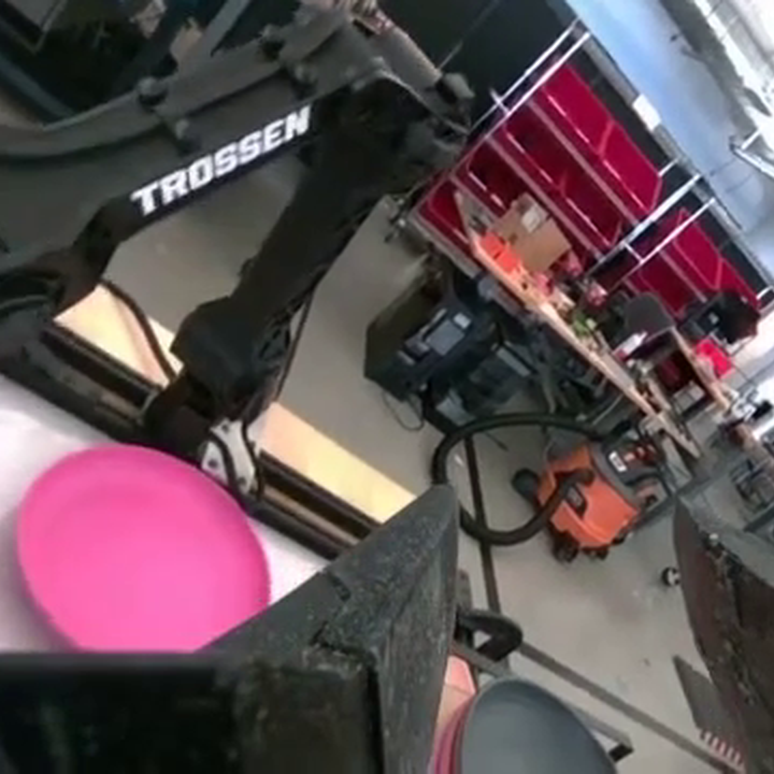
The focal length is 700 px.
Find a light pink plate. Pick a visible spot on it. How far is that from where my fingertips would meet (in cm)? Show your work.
Where the fingertips would meet: at (555, 507), depth ≈ 10.9 cm
Light pink plate: at (138, 549), depth ≈ 51.2 cm
Forward = object depth - fingertip depth = 51.2 - 10.9 = 40.3 cm
Right of the fingertips ≈ -27.0 cm
Down from the fingertips ≈ 10.0 cm
Total distance = √(forward² + right² + down²) = √(40.3² + (-27.0)² + 10.0²) = 49.5 cm
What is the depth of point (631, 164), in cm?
401.3
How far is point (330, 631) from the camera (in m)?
0.062
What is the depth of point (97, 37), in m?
2.369
